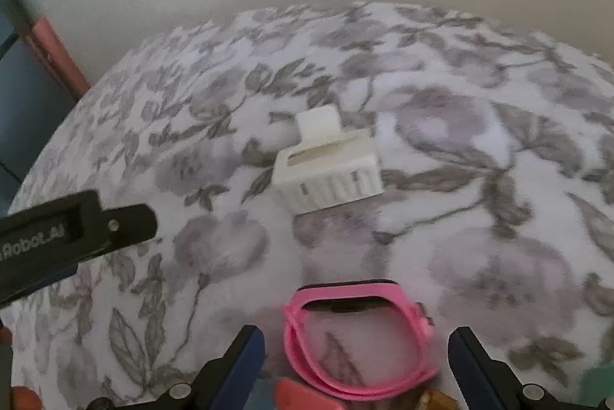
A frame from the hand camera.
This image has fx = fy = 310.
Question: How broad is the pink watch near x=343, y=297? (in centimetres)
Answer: 6.0

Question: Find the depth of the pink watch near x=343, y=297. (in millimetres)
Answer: 124

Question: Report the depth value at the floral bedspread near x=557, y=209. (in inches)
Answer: 5.5

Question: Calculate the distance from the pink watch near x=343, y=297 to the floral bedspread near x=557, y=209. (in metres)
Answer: 0.123

